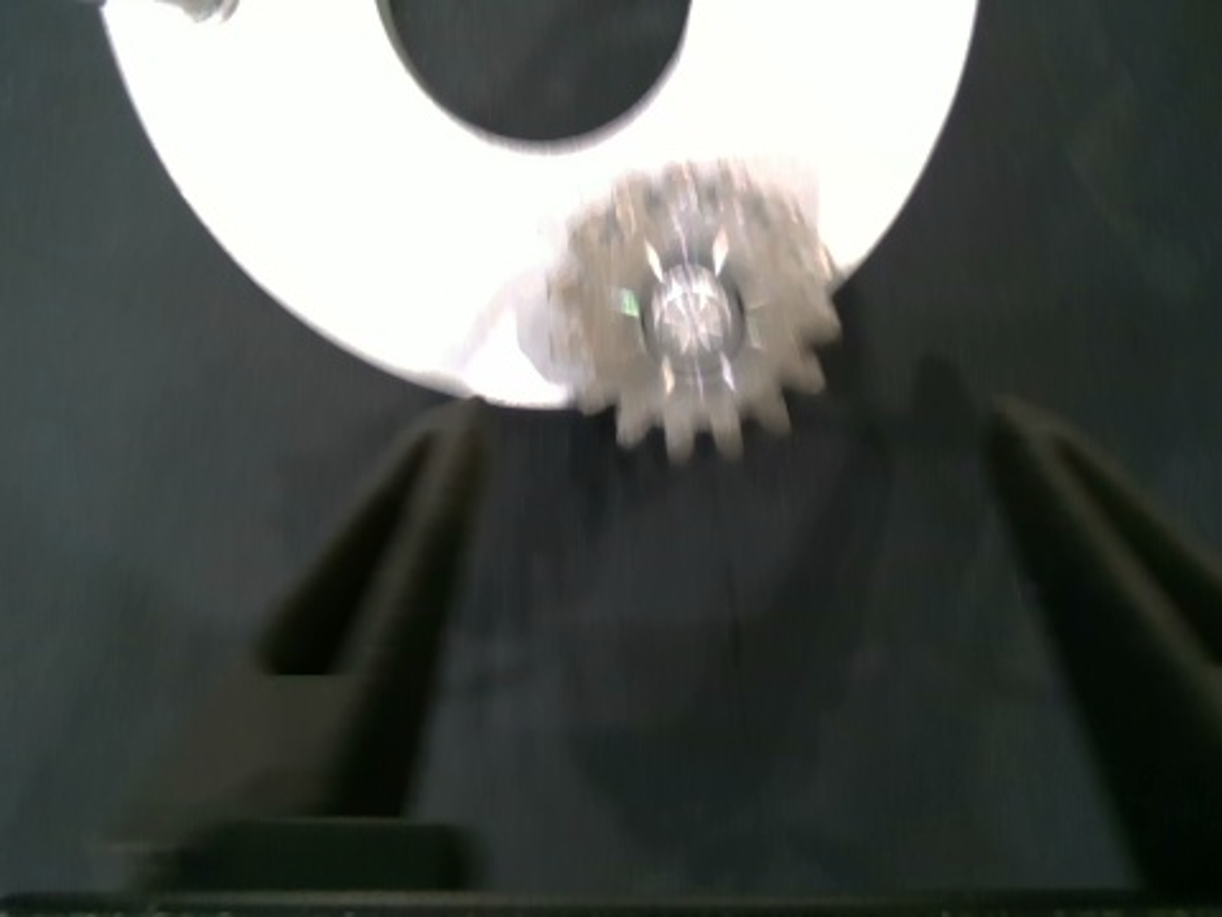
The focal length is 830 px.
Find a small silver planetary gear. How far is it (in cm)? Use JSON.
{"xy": [693, 276], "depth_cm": 12.6}
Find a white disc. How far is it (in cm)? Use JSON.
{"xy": [388, 215], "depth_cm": 14.2}
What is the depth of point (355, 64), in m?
0.134
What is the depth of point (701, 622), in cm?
17.8
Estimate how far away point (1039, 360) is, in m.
0.154
